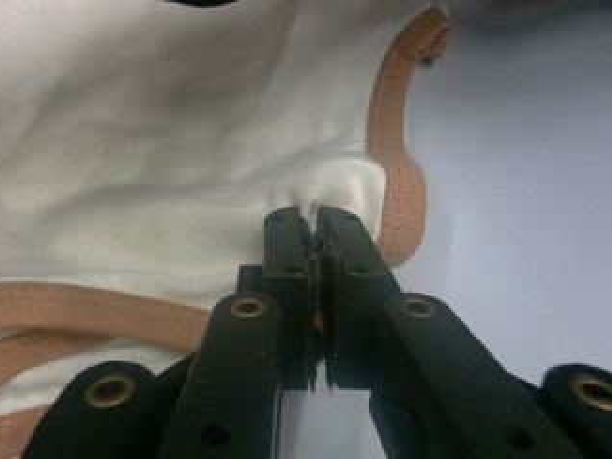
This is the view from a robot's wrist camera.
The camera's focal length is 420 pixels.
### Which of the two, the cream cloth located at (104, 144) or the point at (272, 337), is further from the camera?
The cream cloth located at (104, 144)

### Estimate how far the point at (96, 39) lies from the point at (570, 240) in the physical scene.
Roughly 20.5 cm

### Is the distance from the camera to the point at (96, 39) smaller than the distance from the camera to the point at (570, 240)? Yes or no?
No

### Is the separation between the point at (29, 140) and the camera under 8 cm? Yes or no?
No

